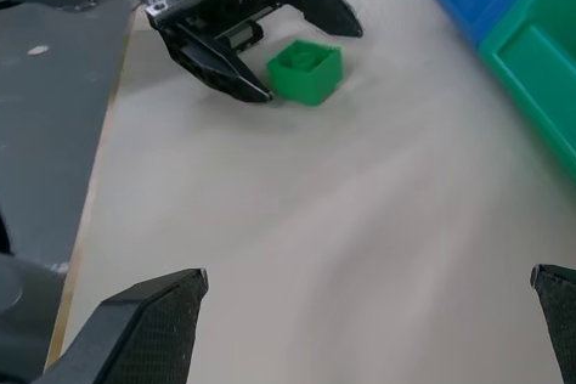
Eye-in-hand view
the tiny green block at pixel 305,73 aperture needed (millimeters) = 45
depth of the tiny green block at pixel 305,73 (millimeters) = 268
